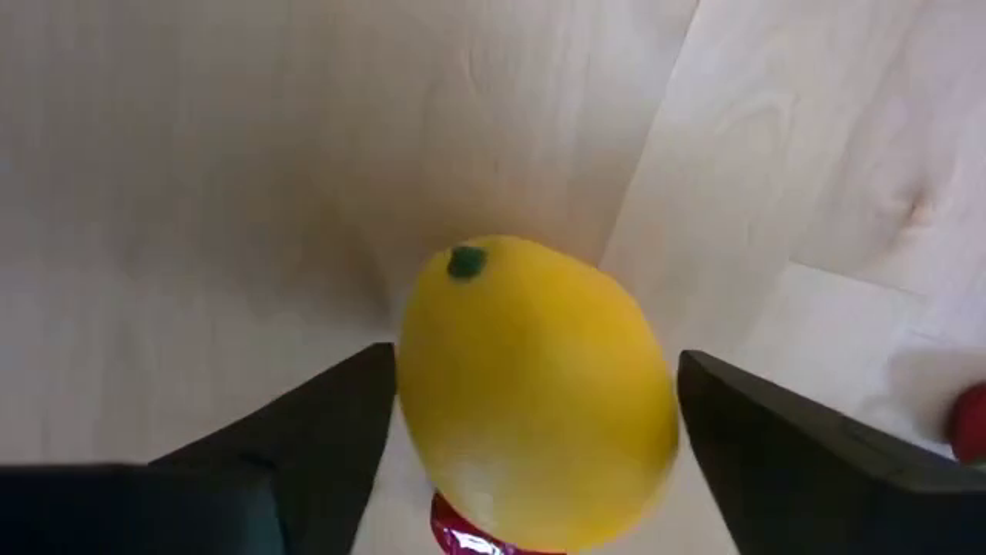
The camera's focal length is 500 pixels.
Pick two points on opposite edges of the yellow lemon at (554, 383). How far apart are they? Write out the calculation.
Actual size ≈ 4.8 cm
Edge pixels: (413, 440), (655, 343)
Apparent size = √((655 − 413)² + (440 − 343)²) = 261 px
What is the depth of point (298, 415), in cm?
7.0
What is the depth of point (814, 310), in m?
0.13
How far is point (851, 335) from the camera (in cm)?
13.8
